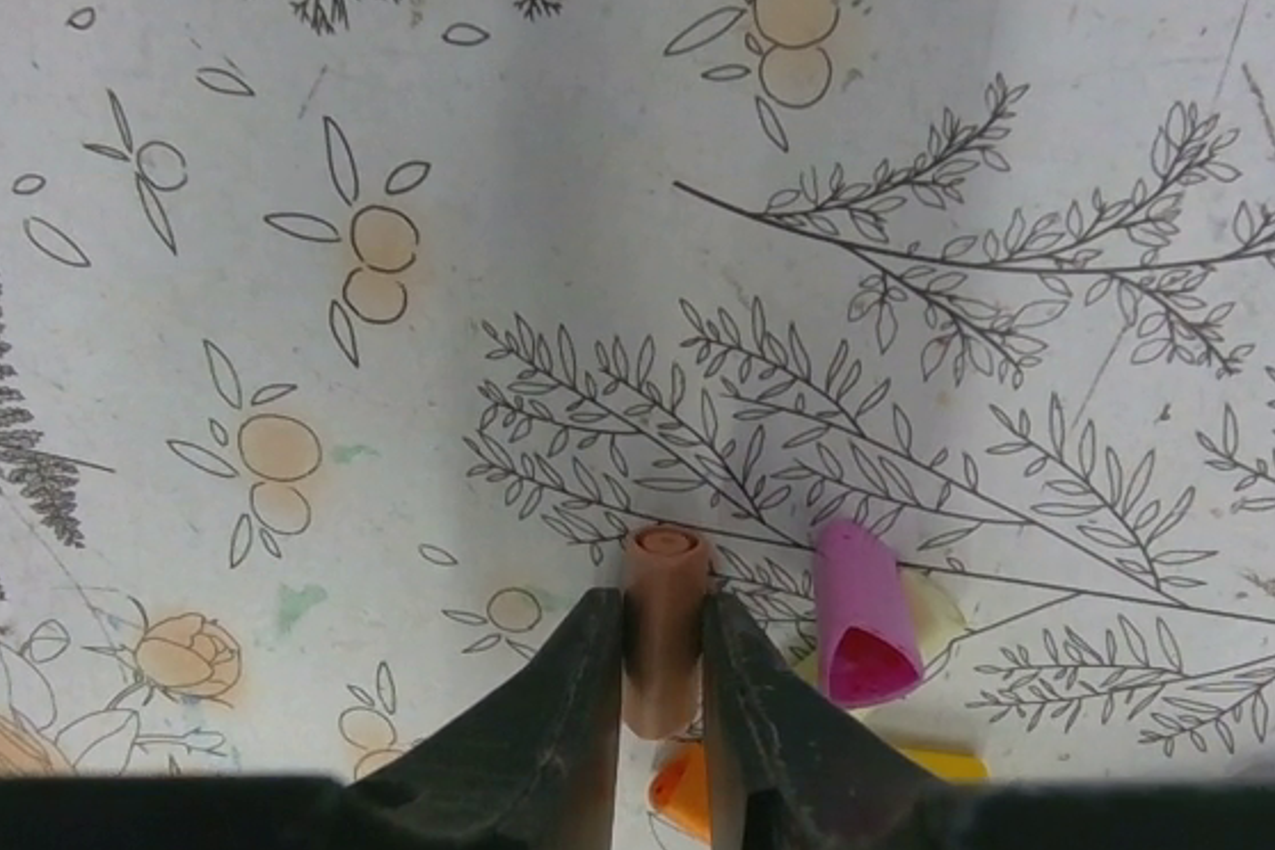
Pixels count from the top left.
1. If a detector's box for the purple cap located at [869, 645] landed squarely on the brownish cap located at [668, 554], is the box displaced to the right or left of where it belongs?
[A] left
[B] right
A
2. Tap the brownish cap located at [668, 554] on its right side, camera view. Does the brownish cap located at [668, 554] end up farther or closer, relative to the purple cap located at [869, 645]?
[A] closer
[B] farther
B
